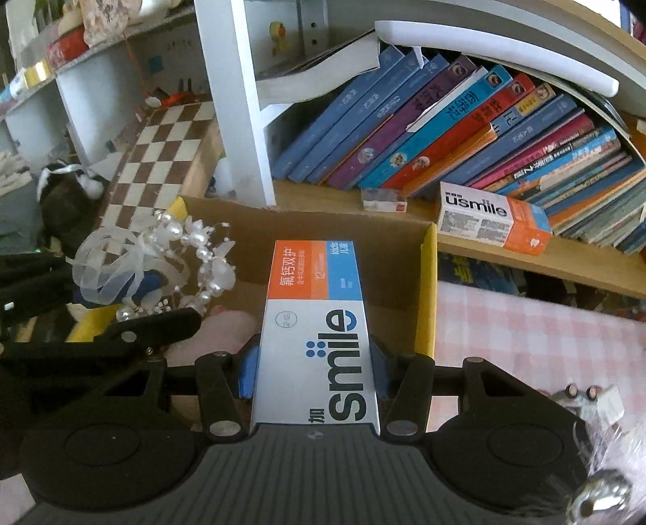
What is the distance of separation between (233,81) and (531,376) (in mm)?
410

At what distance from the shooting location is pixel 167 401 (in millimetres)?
69

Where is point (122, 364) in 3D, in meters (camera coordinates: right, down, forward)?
(-0.077, 0.039, 0.100)

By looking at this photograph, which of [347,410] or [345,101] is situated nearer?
[347,410]

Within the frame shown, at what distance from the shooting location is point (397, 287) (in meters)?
0.28

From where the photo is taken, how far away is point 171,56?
484 mm

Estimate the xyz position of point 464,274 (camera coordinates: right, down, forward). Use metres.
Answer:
(0.224, 0.009, 0.408)

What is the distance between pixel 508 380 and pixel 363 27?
512 mm

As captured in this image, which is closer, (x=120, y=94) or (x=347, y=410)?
(x=347, y=410)

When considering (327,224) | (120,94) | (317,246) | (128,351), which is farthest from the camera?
(120,94)

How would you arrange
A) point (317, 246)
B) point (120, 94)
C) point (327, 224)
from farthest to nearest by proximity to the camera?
point (120, 94) → point (327, 224) → point (317, 246)

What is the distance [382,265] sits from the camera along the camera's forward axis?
0.861ft

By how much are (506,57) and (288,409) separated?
0.838 feet

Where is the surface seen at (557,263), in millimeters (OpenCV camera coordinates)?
(306, -7, 286)

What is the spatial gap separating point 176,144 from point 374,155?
0.24m

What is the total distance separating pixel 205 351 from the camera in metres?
0.21

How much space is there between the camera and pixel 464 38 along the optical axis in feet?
0.47

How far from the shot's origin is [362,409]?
0.344 ft

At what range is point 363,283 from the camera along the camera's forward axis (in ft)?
0.94

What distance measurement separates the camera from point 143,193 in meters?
0.32

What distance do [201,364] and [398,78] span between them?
0.32 metres

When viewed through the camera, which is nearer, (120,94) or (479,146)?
(479,146)

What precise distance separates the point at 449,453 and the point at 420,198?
35.6 cm
